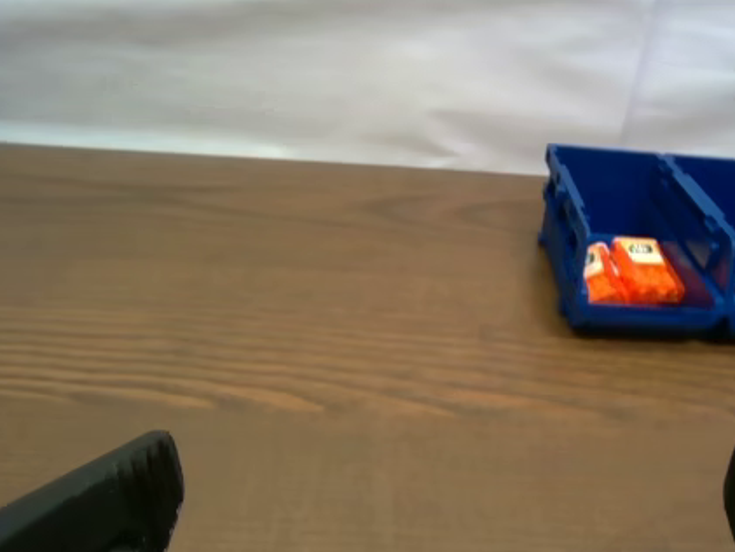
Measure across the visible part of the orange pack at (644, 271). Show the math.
True span ≈ 3.6 cm
Opposite edges: (622, 280), (668, 262)
Apparent span = √((668 − 622)² + (280 − 262)²) = 49 px
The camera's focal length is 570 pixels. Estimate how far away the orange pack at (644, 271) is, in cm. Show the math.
Depth = focal length × true span ÷ apparent span = 570 × 3.6 ÷ 49 = 41.9 cm
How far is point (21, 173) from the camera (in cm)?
53.2
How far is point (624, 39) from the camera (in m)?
0.532
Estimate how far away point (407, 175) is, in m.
0.593
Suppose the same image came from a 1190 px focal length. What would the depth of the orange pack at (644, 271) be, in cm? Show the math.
Depth = focal length × true span ÷ apparent span = 1190 × 3.6 ÷ 49 = 87.4 cm
